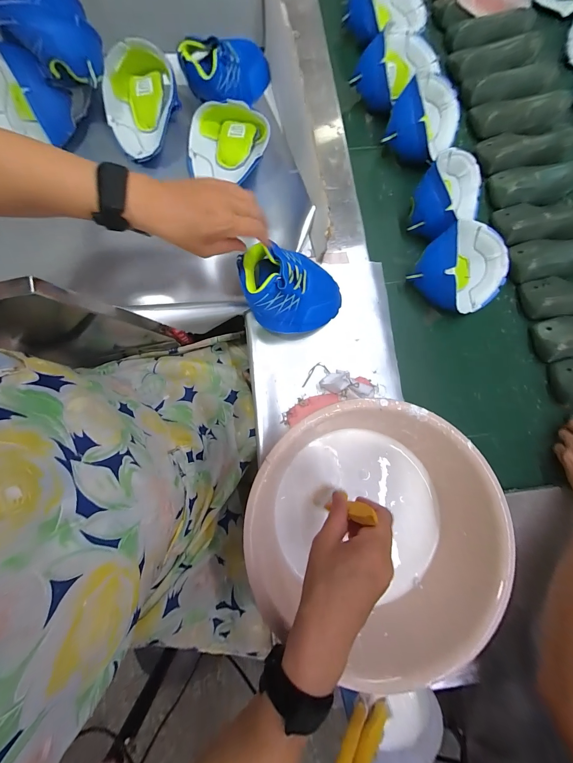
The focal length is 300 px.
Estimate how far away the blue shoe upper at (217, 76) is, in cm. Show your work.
Endpoints: (181, 69), (269, 69)
True size ≈ 17.3 cm
Size in pixels = 269 - 181 = 88 px
Depth = focal length * true size / size in pixels = 300 * 17.3 / 88 = 59.0 cm
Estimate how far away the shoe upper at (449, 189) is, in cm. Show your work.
Endpoints: (442, 152), (442, 232)
True size ≈ 15.3 cm
Size in pixels = 232 - 152 = 80 px
Depth = focal length * true size / size in pixels = 300 * 15.3 / 80 = 57.4 cm
